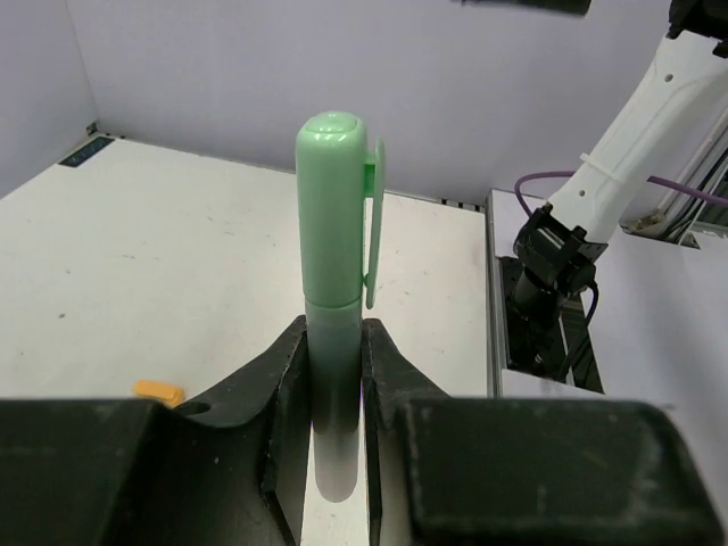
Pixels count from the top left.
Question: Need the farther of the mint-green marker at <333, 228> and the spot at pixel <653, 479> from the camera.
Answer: mint-green marker at <333, 228>

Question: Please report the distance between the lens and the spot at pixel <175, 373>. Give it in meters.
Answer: 0.460

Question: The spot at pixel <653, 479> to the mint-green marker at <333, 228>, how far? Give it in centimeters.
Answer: 7.5

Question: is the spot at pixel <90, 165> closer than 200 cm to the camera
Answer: yes

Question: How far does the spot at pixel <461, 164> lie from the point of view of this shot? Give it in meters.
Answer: 0.770

